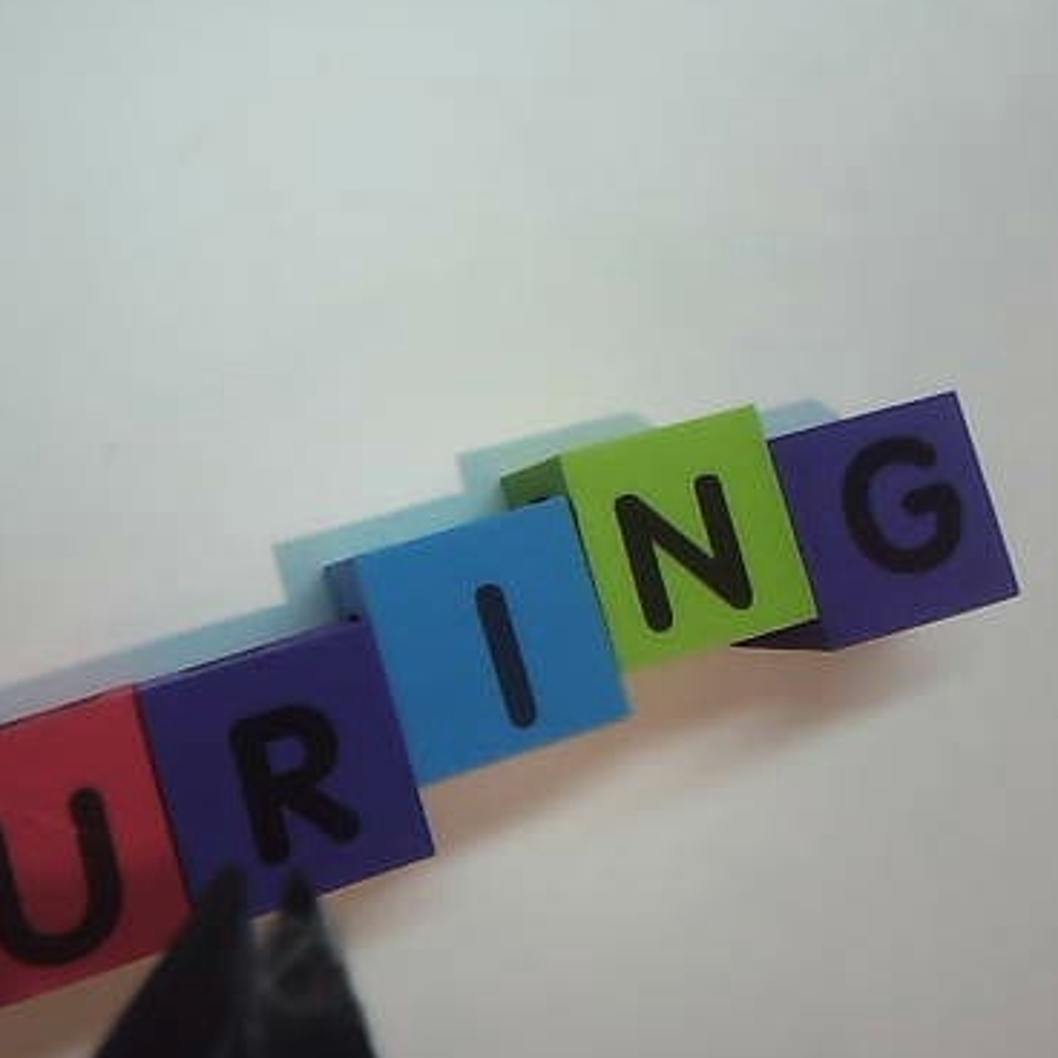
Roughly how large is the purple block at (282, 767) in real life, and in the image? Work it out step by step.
Actual size ≈ 5.0 cm
Opposite edges: (249, 651), (318, 889)
Size in pixels = √((318 - 249)² + (889 - 651)²) = 248 px
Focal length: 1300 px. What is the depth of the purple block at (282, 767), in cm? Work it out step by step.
Depth = focal length × actual size / size in pixels = 1300 × 5.0 / 248 = 26.2 cm
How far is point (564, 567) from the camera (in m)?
0.287
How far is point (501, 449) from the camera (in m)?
0.341
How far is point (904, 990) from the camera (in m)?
0.336
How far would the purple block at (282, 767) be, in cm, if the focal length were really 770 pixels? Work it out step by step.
Depth = focal length × actual size / size in pixels = 770 × 5.0 / 248 = 15.5 cm
